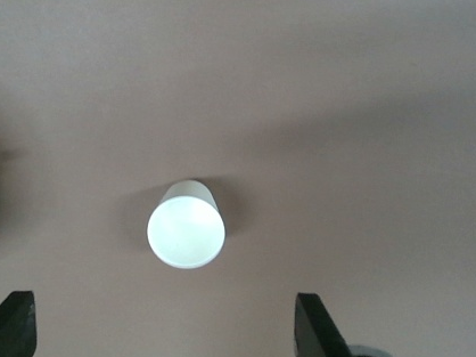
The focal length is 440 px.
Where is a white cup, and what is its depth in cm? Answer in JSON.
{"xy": [185, 229], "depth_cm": 43.7}
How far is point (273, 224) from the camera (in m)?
0.53
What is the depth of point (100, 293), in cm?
55.5
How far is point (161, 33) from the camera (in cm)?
47.1
